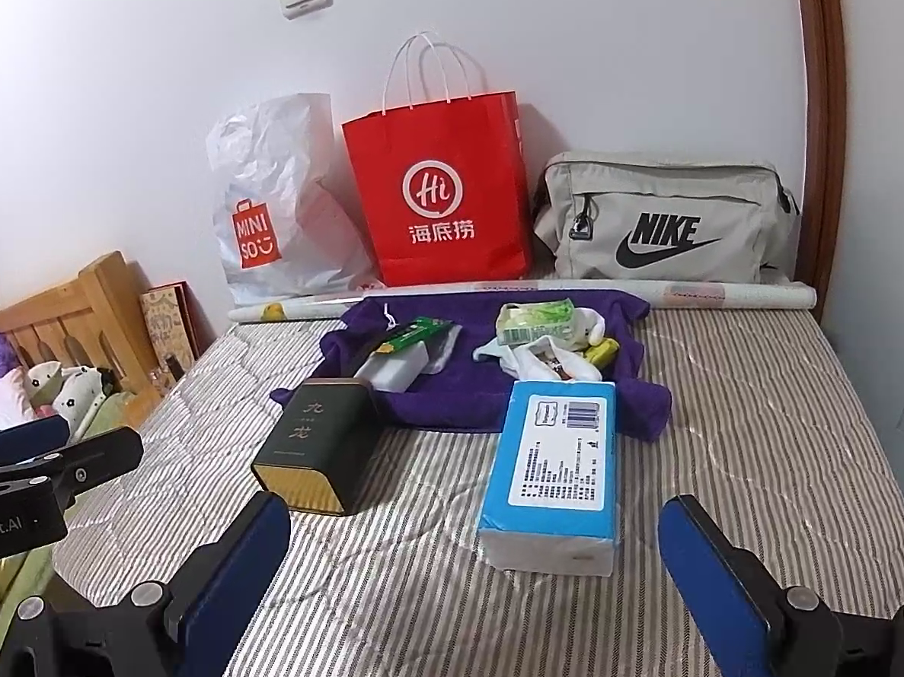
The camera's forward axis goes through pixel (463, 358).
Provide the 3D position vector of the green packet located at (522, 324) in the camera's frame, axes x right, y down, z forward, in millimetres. [45, -41, 450]
